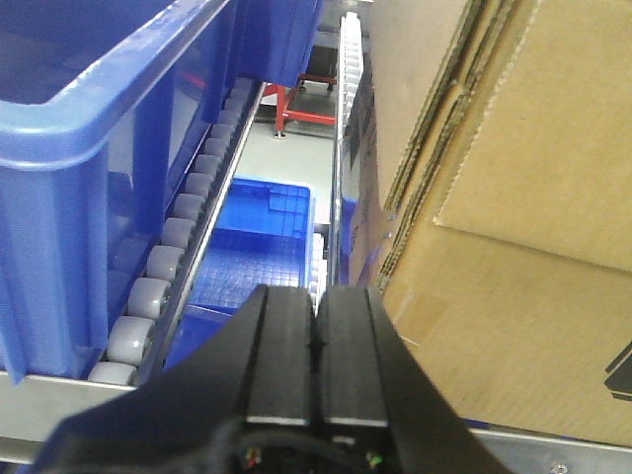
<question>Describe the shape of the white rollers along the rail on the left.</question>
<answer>The white rollers are short, rounded cylinders.</answer>
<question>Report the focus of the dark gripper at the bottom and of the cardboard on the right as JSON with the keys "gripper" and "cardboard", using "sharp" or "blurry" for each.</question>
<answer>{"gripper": "blurry", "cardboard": "sharp"}</answer>
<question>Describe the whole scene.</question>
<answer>A dark gripper reaches in from the bottom of the view towards a rack with metal rails and pale rollers. Blue plastic containers sit on the left and in the middle, while brown cardboard fills much of the right side. A pale floor and a red frame can be seen in the background.</answer>
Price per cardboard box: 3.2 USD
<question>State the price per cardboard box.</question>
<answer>The price per cardboard box is 3.2 USD.</answer>
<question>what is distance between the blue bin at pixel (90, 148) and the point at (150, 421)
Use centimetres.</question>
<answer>14.2</answer>
